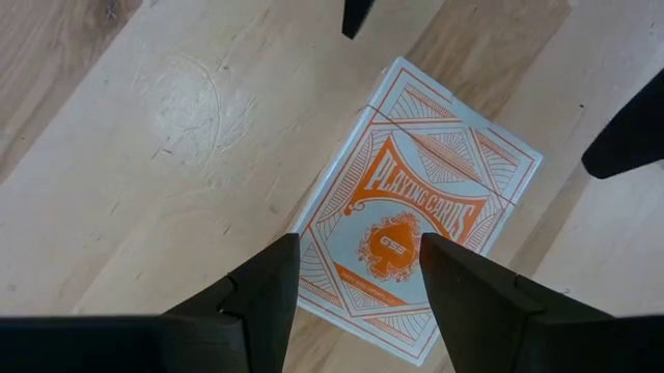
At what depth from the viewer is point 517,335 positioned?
0.060 metres

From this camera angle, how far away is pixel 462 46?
137 millimetres

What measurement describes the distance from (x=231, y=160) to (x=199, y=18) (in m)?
0.053

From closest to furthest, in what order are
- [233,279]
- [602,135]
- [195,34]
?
1. [233,279]
2. [602,135]
3. [195,34]

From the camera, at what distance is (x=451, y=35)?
0.447 feet

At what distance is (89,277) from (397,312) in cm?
11.3

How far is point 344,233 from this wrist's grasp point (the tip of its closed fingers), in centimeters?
0.9

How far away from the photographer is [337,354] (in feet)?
0.450

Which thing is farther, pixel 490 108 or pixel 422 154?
pixel 490 108

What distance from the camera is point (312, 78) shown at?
0.424ft

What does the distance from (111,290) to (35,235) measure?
0.032m

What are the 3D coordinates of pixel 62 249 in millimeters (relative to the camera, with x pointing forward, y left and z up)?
(120, 98, -22)

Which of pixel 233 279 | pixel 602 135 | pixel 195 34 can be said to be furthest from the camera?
pixel 195 34

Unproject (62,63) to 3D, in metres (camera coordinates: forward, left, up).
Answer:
(0.116, 0.095, 0.044)

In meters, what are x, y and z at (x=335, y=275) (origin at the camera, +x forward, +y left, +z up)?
(0.116, -0.001, -0.029)

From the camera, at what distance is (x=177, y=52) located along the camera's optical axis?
12.2 cm

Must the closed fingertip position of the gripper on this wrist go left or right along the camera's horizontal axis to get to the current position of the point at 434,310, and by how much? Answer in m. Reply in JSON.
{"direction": "right", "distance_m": 0.019}

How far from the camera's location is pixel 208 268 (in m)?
0.128

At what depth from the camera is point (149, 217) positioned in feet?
0.406

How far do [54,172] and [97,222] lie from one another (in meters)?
0.022

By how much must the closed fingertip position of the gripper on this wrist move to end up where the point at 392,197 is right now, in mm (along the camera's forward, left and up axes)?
(7, -10, 16)

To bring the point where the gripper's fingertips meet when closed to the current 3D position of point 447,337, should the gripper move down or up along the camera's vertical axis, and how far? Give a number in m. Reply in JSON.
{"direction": "down", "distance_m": 0.020}

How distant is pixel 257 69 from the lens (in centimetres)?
12.6

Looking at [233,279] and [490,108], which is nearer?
[233,279]

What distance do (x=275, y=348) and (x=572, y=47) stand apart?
16.7 cm

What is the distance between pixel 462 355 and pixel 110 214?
0.124m
